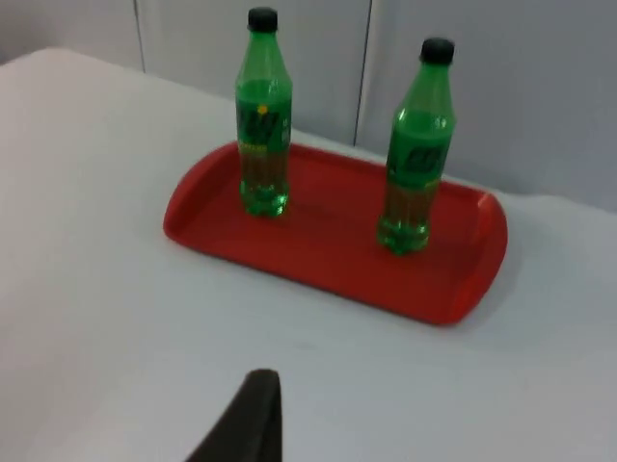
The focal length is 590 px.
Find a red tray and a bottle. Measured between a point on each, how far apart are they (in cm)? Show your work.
Red tray: pixel (322, 245), depth ≈ 67.4 cm
Bottle: pixel (264, 82), depth ≈ 60.4 cm
Gap in the image plane ≈ 17.9 cm
Depth gap = 67.4 - 60.4 = 7.0 cm
Straight-line distance = √(gap in the image plane² + depth gap²) = √(17.9² + 7.0²) = 19.2 cm
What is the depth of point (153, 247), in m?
0.66
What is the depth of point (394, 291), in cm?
62.3
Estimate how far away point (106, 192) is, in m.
0.74
